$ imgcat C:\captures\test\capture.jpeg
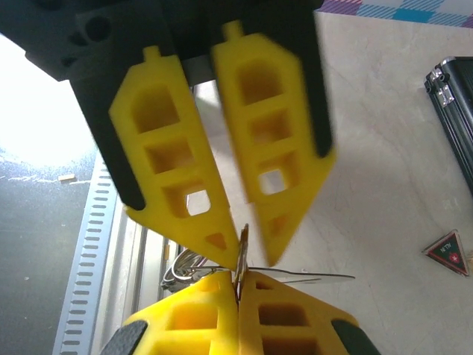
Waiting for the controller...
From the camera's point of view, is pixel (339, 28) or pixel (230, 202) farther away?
pixel (339, 28)
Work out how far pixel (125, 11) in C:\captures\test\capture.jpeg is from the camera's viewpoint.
6.7 cm
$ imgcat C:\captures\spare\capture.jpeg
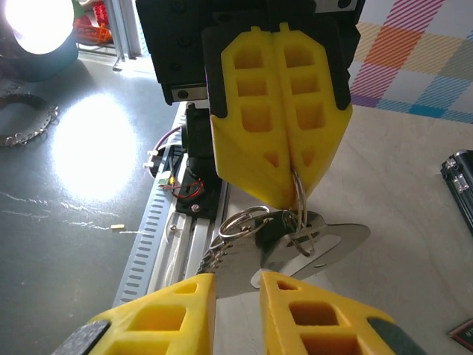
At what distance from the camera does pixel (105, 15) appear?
75.7 cm
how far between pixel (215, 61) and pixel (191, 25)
3.1 cm
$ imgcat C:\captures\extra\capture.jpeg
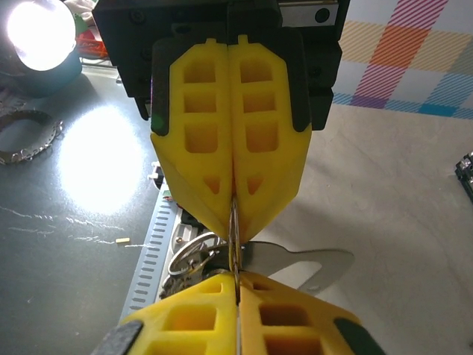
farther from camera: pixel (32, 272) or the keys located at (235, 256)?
pixel (32, 272)
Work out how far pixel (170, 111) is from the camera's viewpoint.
9.1 cm
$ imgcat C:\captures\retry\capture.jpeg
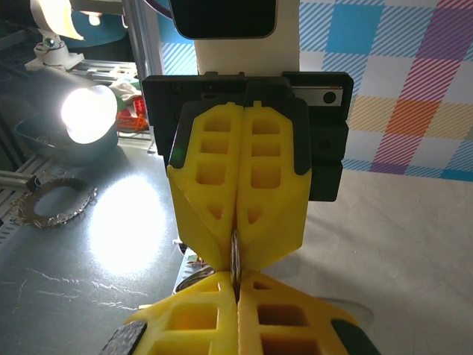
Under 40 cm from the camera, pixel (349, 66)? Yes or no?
no
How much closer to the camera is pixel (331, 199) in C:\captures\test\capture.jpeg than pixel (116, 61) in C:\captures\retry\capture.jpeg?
71.9 cm
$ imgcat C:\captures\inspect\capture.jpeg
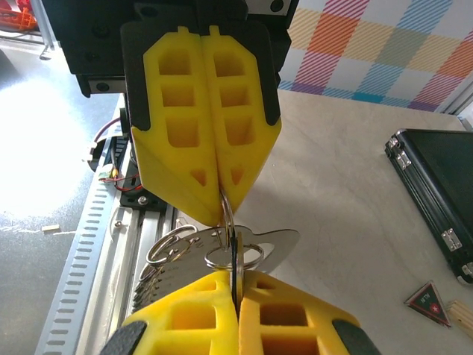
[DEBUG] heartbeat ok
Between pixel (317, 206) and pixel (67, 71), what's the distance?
56.3 cm
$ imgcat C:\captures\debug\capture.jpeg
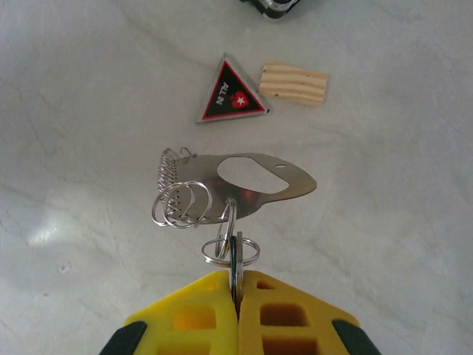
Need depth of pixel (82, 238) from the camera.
26.3 cm
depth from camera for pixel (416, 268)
30.0 cm
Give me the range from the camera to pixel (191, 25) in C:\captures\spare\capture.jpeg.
12.2 cm
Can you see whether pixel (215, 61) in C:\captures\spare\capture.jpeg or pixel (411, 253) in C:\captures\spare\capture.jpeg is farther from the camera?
pixel (411, 253) in C:\captures\spare\capture.jpeg
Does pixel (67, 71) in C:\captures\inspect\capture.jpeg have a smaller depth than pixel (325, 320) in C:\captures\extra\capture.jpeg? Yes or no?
no
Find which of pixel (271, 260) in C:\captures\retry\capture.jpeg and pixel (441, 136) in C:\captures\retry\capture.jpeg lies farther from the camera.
pixel (441, 136) in C:\captures\retry\capture.jpeg
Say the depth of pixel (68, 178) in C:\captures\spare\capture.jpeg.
50.3 cm
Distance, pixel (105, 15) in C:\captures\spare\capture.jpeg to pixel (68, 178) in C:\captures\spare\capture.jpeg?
49.9 cm
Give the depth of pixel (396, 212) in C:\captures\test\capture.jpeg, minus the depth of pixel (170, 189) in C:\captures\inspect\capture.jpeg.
34.9 cm
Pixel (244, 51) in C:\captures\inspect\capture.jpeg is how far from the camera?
10.3 cm
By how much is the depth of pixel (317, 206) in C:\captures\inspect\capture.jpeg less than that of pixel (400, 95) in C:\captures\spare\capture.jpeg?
22.7 cm
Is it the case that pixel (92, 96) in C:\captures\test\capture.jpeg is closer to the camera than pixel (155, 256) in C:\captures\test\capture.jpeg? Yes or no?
yes
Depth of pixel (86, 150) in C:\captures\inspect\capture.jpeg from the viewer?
48.7 cm
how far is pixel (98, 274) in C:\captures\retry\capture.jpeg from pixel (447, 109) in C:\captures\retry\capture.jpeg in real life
77.7 cm
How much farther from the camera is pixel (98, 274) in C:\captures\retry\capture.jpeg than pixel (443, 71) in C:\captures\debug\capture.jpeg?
19.0 cm
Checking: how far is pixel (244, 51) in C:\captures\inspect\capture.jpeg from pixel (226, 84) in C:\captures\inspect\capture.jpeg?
1.5 cm
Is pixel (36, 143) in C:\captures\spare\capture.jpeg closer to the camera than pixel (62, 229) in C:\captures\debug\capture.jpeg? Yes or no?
no
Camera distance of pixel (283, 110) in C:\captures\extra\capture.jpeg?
9.2 cm
